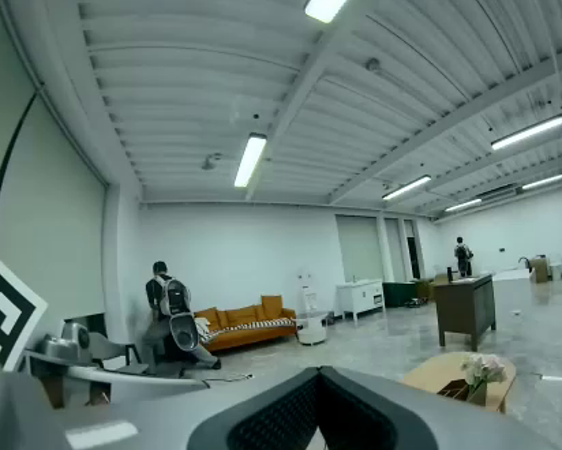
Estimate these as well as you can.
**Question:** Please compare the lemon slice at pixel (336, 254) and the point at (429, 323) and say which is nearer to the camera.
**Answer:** lemon slice not found

**Question:** Give a pixel on the orange sofa, and its distance along the optical axis in feet.
**Answer:** (240, 318), 10.8 feet

**Question:** Point to any table, then give the depth in feet.
**Answer:** (452, 375), 1.9 feet

